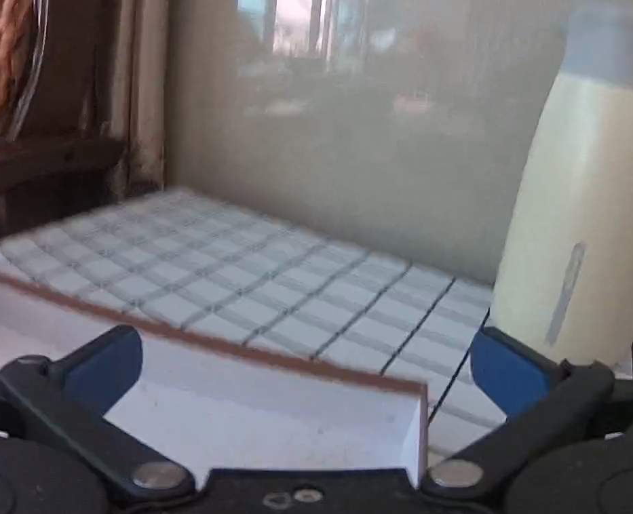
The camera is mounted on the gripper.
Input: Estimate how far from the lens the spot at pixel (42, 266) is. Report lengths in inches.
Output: From the viewpoint of this photo, the spot at pixel (42, 266) is 16.5 in away.
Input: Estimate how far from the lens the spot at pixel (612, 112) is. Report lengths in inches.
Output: From the viewpoint of this photo, the spot at pixel (612, 112) is 11.6 in away.
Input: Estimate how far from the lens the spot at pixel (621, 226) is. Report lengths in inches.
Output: From the viewpoint of this photo, the spot at pixel (621, 226) is 12.2 in away.
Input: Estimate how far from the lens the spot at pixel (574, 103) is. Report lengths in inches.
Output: From the viewpoint of this photo, the spot at pixel (574, 103) is 12.4 in away.
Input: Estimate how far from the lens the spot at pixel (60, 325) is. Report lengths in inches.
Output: From the viewpoint of this photo, the spot at pixel (60, 325) is 12.0 in away.
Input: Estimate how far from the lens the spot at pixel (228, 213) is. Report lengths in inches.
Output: From the viewpoint of this photo, the spot at pixel (228, 213) is 23.5 in away.
